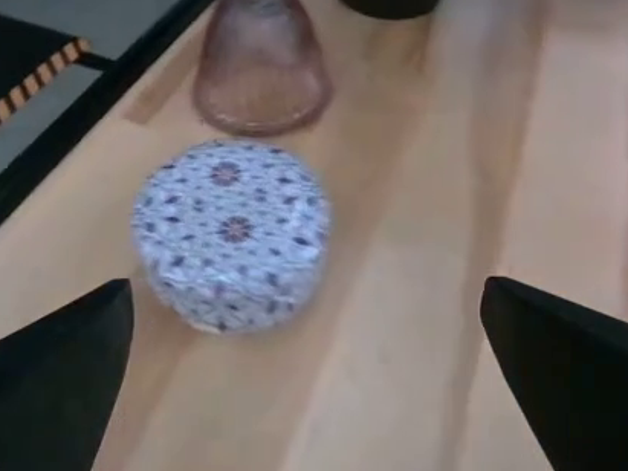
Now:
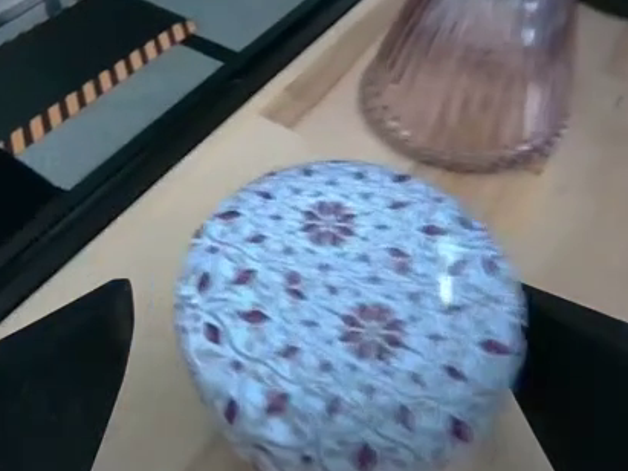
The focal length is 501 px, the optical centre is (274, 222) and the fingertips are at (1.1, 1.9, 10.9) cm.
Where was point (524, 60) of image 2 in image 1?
[287, 59]
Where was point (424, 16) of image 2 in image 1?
[219, 37]
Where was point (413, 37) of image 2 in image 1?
[217, 53]
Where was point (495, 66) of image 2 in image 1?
[271, 65]
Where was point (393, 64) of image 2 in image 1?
[209, 73]
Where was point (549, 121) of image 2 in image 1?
[317, 95]
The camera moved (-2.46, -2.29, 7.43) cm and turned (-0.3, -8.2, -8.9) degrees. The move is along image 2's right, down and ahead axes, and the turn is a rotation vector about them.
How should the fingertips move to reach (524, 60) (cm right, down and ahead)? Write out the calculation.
Same point in image 1: (287, 59)
Lens distortion: small
Corrected for the turn = (287, 59) rotated by (0.3, 8.2, 8.9) degrees = (385, 63)
Disparity in x = 385 - 524 = -139 px
Pixels from centre = 385 - 274 = 111 px
Depth = (focal length · move right - pixels from centre · move ahead) / disparity = (501 · (-2.46) - 111 · 7.43) / (-139) = (-1232.46 - 824.73) / (-139) = -2057.19 / (-139) = 14.8 cm
Right of the camera = (x - centre x) · depth / focal length = (524 - 274) · 14.8 / 501 = 7.4 cm
Down from the camera = (y - centre y) · depth / focal length = (60 - 222) · 14.8 / 501 = -4.8 cm
From the fingertips = (right, down, depth) - fingertips = (7.4, -4.8, 14.8) - (1.1, 1.9, 10.9) = (6.3, -6.7, 3.9) cm
Would the fingertips close on that exact spot? no
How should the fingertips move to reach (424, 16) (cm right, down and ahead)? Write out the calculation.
Same point in image 1: (219, 37)
Lens distortion: small
Corrected for the turn = (219, 37) rotated by (0.3, 8.2, 8.9) degrees = (320, 34)
Disparity in x = 320 - 424 = -104 px
Pixels from centre = 320 - 274 = 46 px
Depth = (focal length · move right - pixels from centre · move ahead) / disparity = (501 · (-2.46) - 46 · 7.43) / (-104) = (-1232.46 - 341.78) / (-104) = -1574.24 / (-104) = 15.1 cm
Right of the camera = (x - centre x) · depth / focal length = (424 - 274) · 15.1 / 501 = 4.5 cm
Down from the camera = (y - centre y) · depth / focal length = (16 - 222) · 15.1 / 501 = -6.2 cm
From the fingertips = (right, down, depth) - fingertips = (4.5, -6.2, 15.1) - (1.1, 1.9, 10.9) = (3.4, -8.1, 4.2) cm
Would the fingertips close on that exact spot? no
